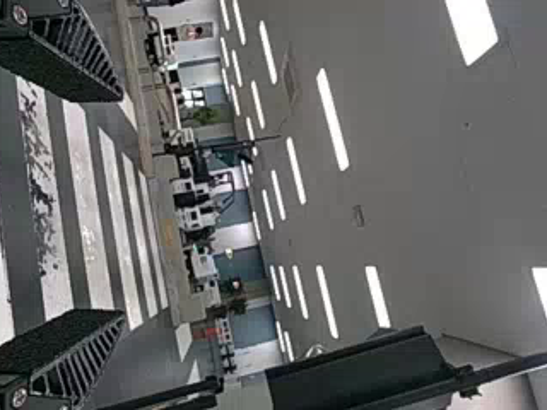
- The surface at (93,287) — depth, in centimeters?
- 295.6 centimeters.
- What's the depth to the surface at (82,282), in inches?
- 108.8 inches.
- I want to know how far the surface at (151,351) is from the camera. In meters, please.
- 4.407 meters.
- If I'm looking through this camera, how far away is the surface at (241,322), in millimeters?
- 13756 millimeters.
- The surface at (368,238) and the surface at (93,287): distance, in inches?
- 112.0 inches.
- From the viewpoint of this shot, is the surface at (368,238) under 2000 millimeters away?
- No.
